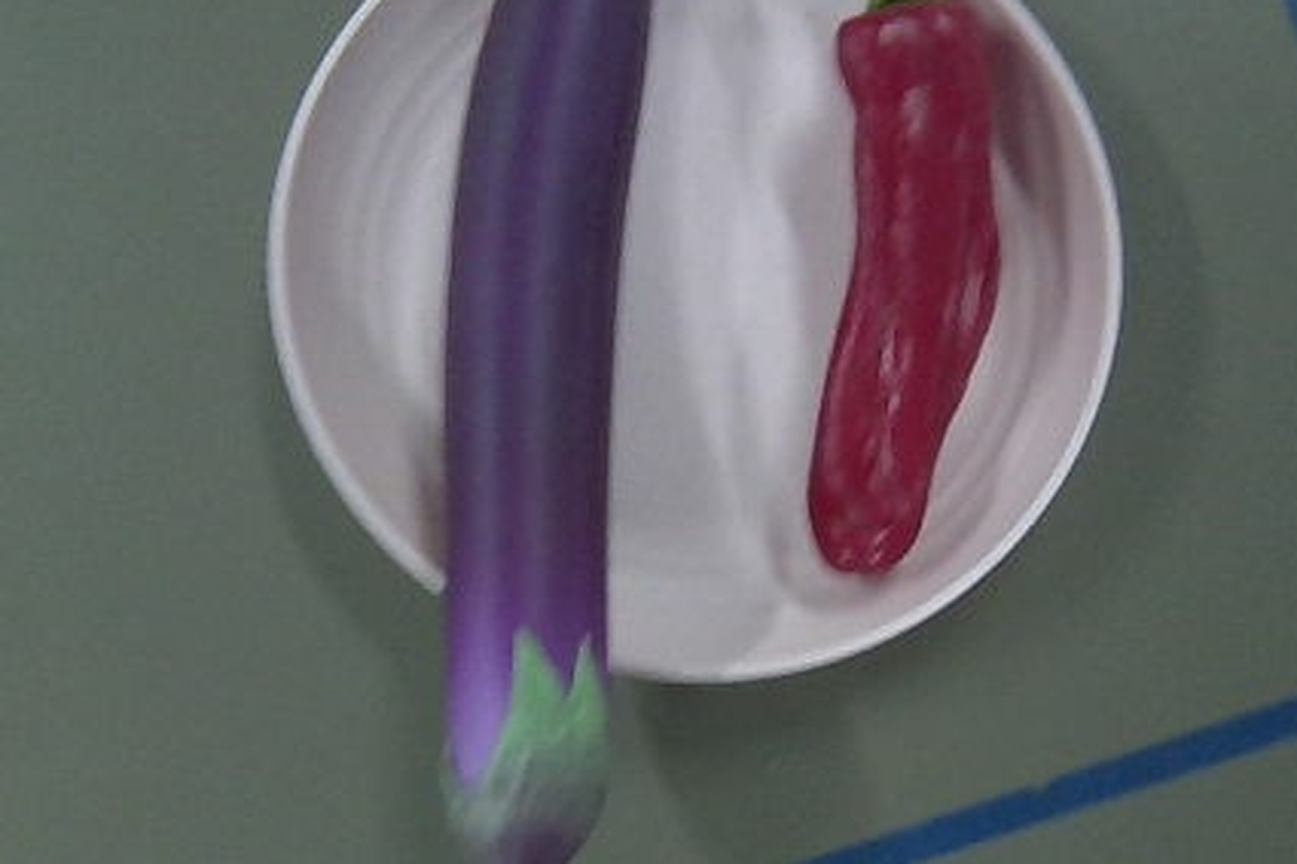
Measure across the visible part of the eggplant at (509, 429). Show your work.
Physical size ≈ 3.7 cm
Edges: (446, 426), (608, 434)
Size in pixels = √((608 − 446)² + (434 − 426)²) = 162 px
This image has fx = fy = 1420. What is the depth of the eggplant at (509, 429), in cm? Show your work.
Distance from the camera = focal length × physical size / size in pixels = 1420 × 3.7 / 162 = 32.4 cm
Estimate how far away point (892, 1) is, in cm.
33.3
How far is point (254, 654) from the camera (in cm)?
36.1
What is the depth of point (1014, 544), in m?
0.330
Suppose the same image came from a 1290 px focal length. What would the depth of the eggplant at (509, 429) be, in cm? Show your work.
Distance from the camera = focal length × physical size / size in pixels = 1290 × 3.7 / 162 = 29.5 cm
